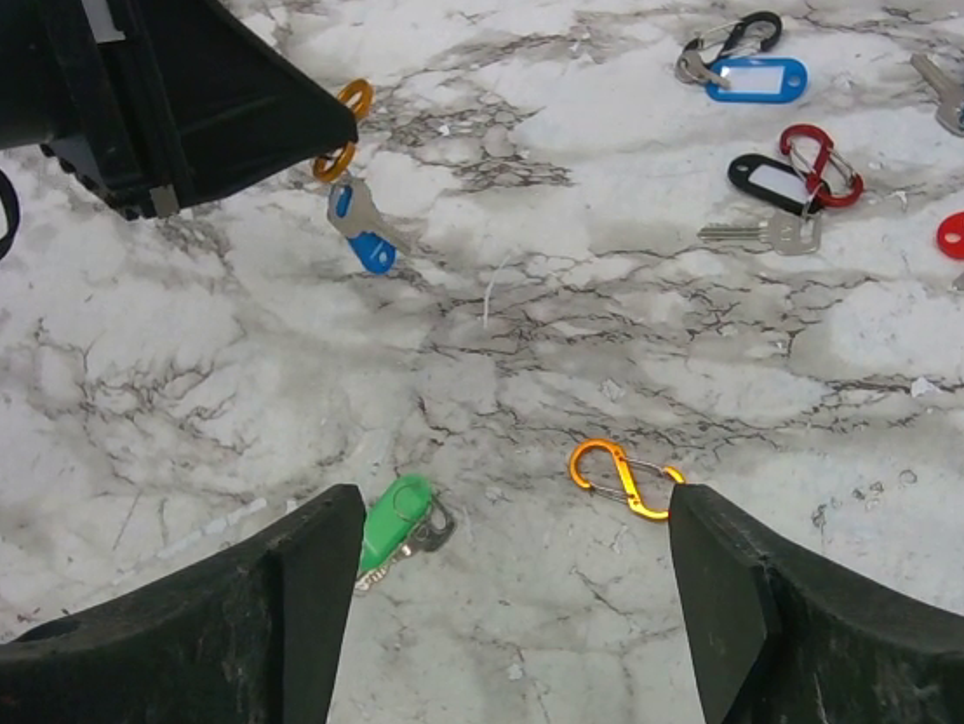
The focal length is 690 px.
(1) If a spotlight sweeping sideways lit the green key at [399, 516] first and then the orange clip at [622, 477], which way was it moving, left or right?
(A) right (B) left
Solution: (A) right
(2) Reading the image from left to right, which do you come to first, the green key at [399, 516] or the orange clip at [622, 477]?
(A) the orange clip (B) the green key
Solution: (B) the green key
